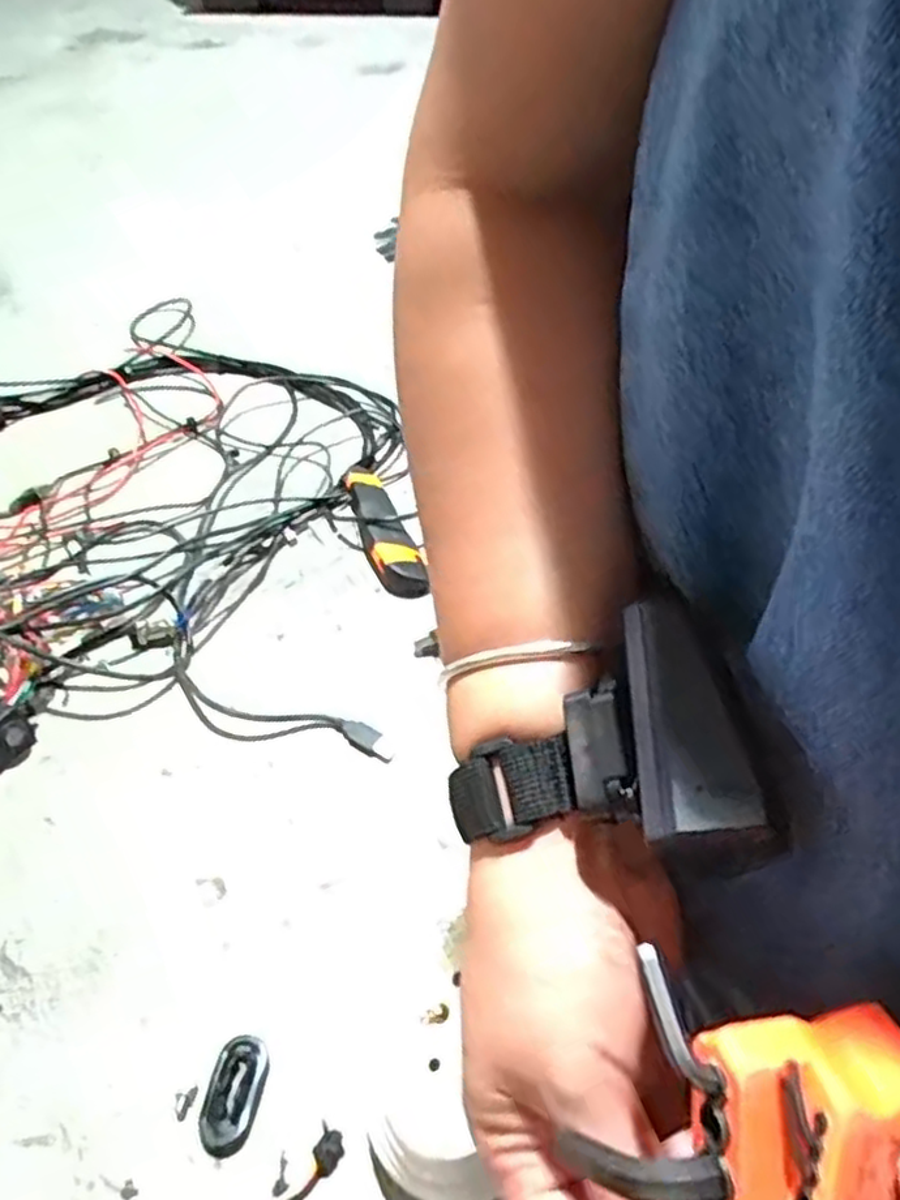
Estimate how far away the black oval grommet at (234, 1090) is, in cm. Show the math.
Endpoints: (251, 1035), (215, 1158)
True size ≈ 6.4 cm
Size in the image = √((251 - 215)² + (1158 - 1035)²) = 128 px
Focal length ≈ 840 px
Depth = focal length · true size / size in the image = 840 · 6.4 / 128 = 42.0 cm
